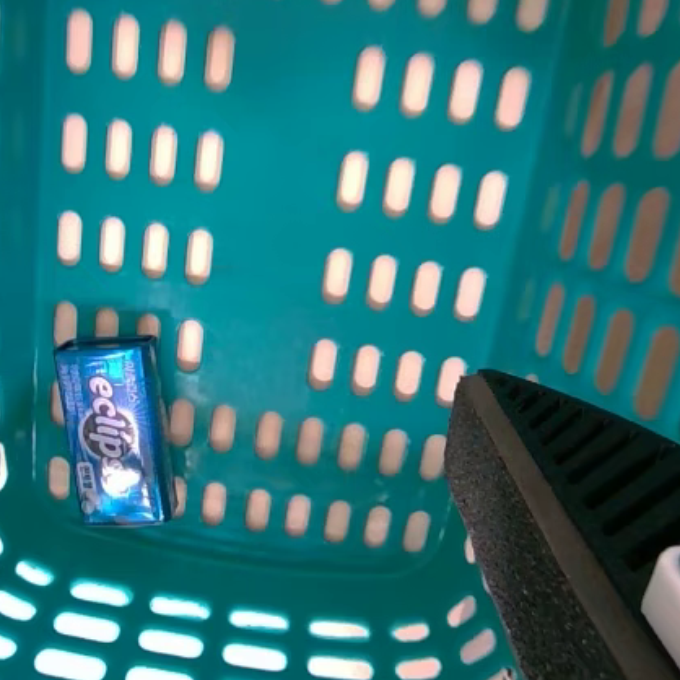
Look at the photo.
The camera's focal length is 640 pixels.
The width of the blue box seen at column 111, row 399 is 4 cm.
